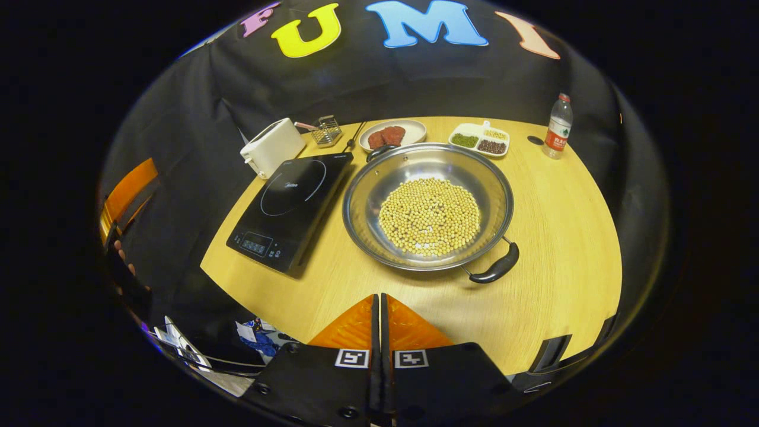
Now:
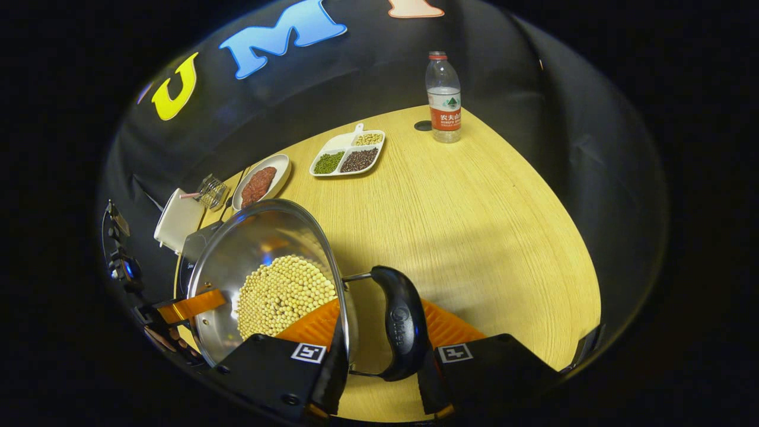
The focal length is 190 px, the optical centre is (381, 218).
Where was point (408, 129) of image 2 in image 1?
[523, 138]
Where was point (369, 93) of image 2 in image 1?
[496, 98]
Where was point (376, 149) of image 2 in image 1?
[504, 144]
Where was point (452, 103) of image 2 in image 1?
[565, 132]
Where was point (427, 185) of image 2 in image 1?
[540, 182]
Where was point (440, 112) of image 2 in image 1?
[556, 135]
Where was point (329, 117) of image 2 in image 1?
[458, 105]
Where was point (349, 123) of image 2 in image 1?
[474, 117]
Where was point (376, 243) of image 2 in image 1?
hidden
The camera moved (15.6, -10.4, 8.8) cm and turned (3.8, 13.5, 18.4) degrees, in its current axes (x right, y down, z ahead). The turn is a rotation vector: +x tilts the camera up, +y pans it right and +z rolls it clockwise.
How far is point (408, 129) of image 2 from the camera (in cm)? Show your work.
Match in image 1: (523, 138)
Lens distortion: too large to triangulate
Depth by eye ≈ 42.5 cm
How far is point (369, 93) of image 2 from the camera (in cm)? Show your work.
Match in image 1: (496, 98)
Lens distortion: too large to triangulate
Depth by eye ≈ 45.7 cm
